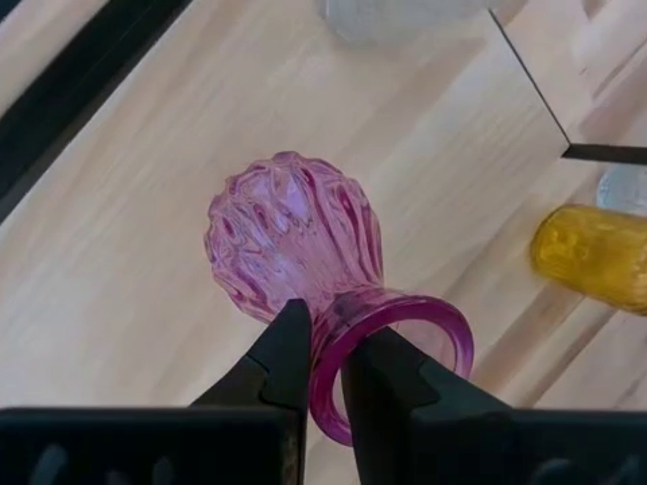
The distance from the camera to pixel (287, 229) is 12.6 centimetres.
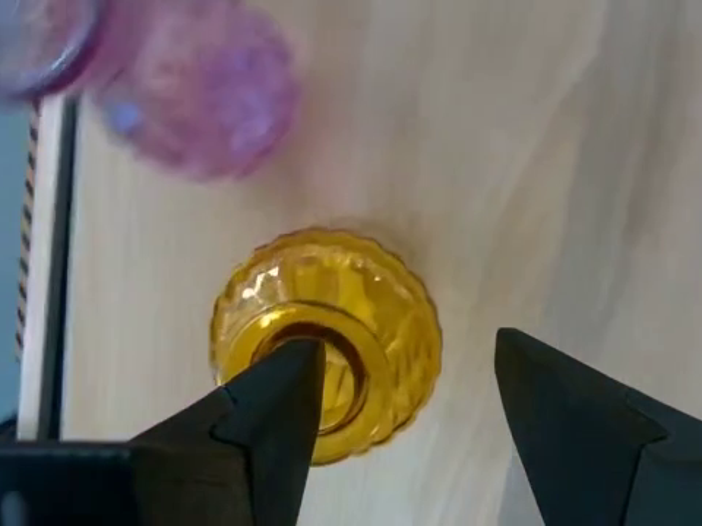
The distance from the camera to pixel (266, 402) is 7.0 centimetres.
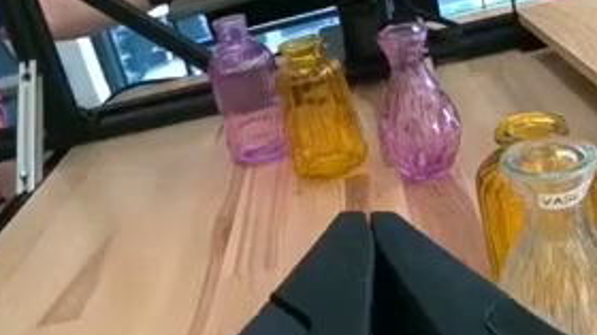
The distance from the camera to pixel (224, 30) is 59.3 centimetres.
